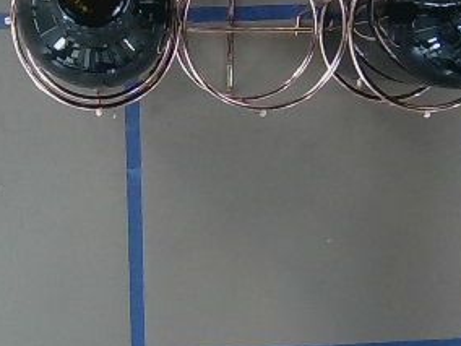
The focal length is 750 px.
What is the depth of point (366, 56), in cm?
40.5
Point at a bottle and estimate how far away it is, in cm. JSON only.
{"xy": [94, 7], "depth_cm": 24.1}
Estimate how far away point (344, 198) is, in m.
0.52
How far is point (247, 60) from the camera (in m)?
0.50
